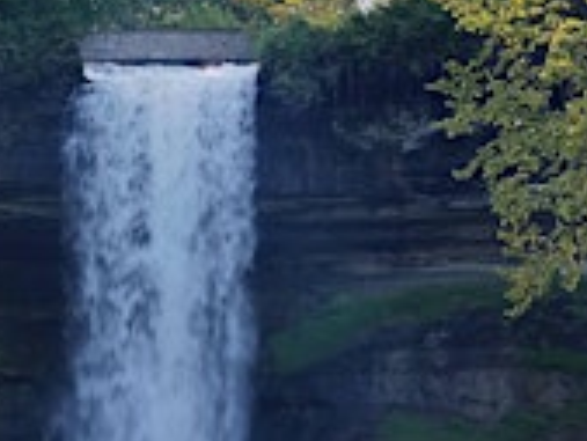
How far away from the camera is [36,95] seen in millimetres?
27164

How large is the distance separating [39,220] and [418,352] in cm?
811

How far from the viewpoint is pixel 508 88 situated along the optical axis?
1375 cm

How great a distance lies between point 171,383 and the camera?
1075 inches

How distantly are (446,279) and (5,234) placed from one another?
913 centimetres

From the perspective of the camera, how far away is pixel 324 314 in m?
28.1

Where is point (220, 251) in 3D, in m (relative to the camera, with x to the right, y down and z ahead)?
(-1.54, 0.64, 27.83)

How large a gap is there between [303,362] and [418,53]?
6.65 metres

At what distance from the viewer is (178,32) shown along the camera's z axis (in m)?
35.3

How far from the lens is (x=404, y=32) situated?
26.2m

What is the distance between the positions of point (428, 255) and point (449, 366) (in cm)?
256

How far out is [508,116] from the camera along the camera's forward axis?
49.5ft

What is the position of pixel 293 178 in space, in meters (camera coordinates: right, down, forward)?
(-0.03, -0.86, 27.38)

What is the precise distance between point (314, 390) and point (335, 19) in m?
7.59

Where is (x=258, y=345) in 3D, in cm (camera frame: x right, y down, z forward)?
(-76, 259, 2807)

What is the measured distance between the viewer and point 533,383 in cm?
2582

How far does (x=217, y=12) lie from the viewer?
156 ft

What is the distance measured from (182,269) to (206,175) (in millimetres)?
2009
